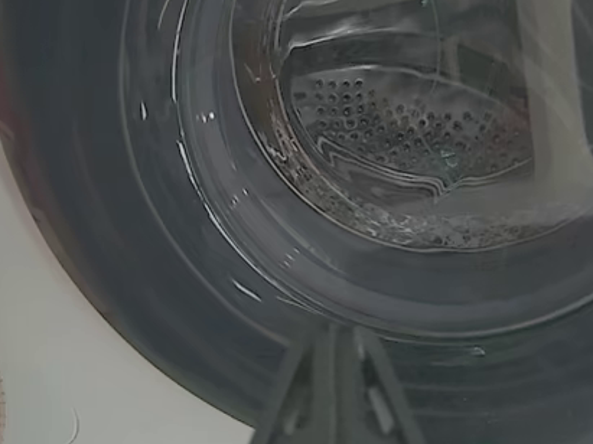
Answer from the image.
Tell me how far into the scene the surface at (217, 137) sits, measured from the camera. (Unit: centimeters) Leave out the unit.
42.8
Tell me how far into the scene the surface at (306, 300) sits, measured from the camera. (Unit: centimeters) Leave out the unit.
46.4
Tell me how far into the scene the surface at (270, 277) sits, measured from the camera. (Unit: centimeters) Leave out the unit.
46.2
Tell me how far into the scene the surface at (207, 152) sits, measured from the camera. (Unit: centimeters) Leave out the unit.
42.8
